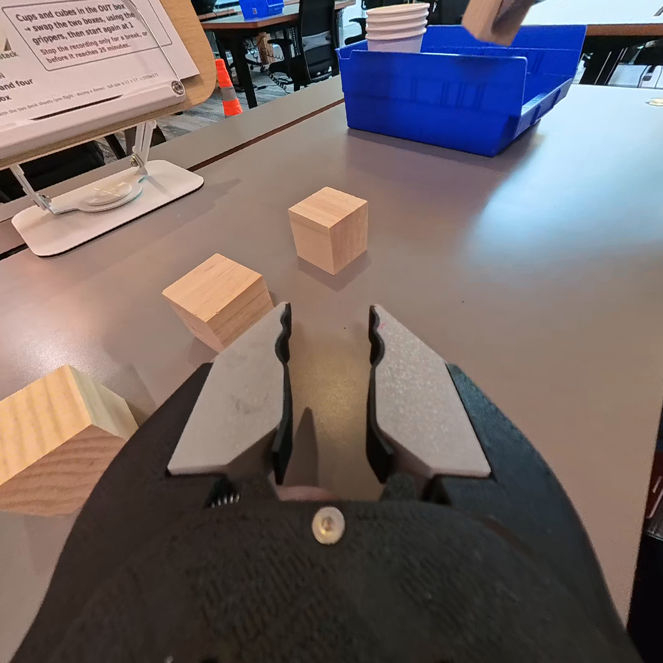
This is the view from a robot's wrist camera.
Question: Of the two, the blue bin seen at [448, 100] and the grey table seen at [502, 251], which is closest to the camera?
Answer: the grey table

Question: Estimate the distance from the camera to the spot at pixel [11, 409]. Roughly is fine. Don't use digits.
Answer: six inches

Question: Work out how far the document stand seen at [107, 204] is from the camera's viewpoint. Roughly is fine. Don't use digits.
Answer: fifteen inches

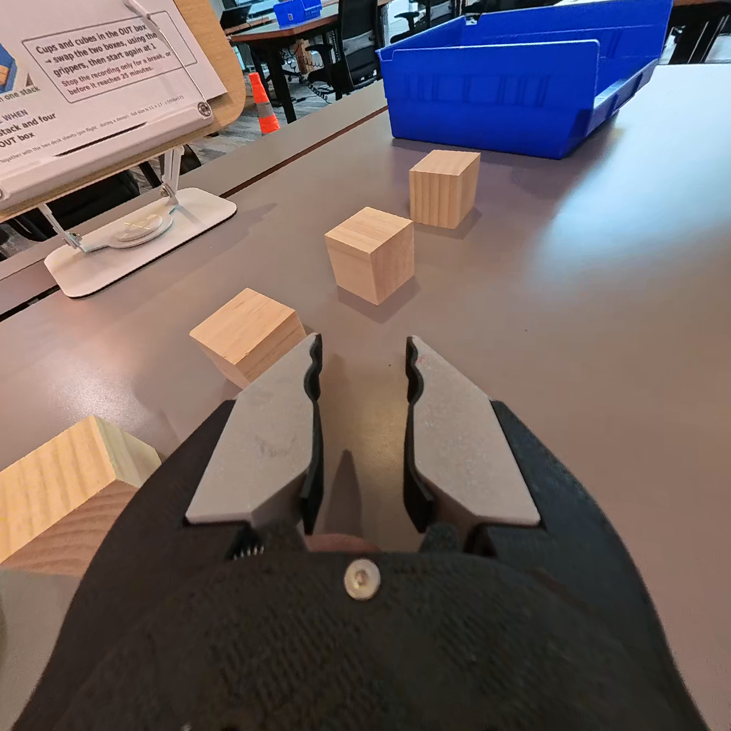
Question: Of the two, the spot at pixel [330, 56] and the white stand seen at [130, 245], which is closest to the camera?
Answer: the white stand seen at [130, 245]

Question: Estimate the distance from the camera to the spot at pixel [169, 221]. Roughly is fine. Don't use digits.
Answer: sixteen inches

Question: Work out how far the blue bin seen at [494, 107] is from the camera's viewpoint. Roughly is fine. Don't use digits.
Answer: fifteen inches

